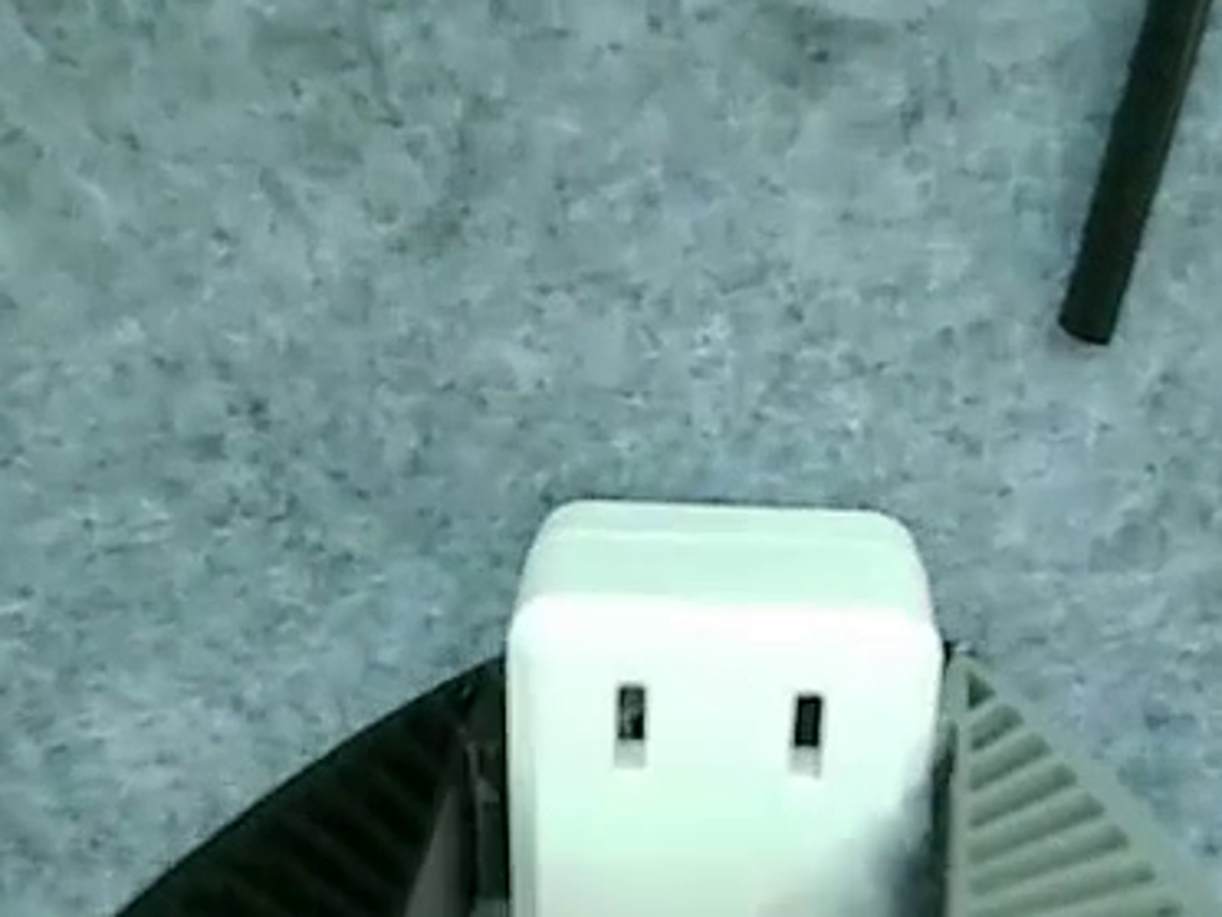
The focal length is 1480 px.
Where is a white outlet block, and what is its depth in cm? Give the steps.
Position in the image: (727, 668)
Endpoints: (511, 833), (915, 845)
Span in pixels = √((915 - 511)² + (845 - 833)²) = 404 px
Physical span ≈ 2.9 cm
Distance = focal length · physical span / span in pixels = 1480 · 2.9 / 404 = 10.6 cm
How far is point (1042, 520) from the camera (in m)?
0.113
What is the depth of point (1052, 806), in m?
0.103
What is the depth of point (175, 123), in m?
0.106
